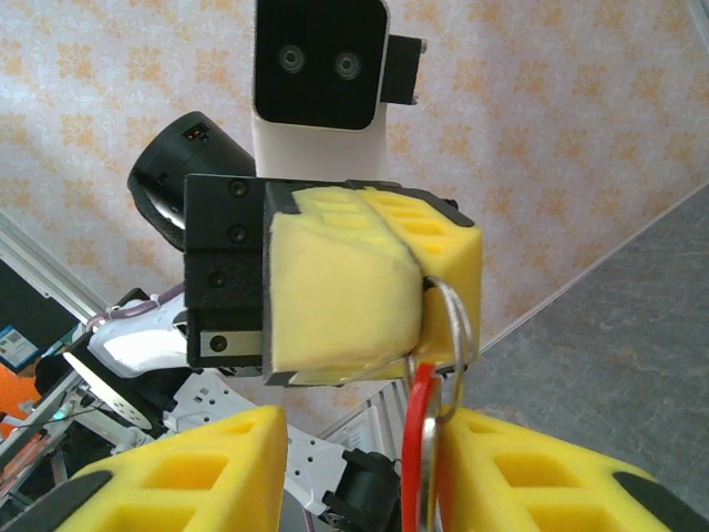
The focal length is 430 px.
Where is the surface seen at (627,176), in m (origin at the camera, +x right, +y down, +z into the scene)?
(0.445, -0.142, 0.711)

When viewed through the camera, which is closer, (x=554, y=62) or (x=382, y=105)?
(x=382, y=105)

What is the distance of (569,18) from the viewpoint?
2.061 feet

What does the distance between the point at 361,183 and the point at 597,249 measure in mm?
735

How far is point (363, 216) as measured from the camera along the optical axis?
10.1 centimetres

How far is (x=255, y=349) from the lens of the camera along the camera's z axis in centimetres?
15.5

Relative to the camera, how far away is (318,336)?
0.09 m

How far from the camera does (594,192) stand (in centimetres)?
71.5

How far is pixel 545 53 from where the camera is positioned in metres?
0.64

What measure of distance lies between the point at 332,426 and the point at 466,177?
1.686 ft

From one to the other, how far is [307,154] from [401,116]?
0.54m

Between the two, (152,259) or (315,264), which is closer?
(315,264)

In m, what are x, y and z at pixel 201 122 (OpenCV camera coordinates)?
(-0.079, -0.070, 0.216)

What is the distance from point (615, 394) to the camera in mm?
485

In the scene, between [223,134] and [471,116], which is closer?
[223,134]

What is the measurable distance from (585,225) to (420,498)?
0.77 meters

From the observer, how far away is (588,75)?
65.6 centimetres
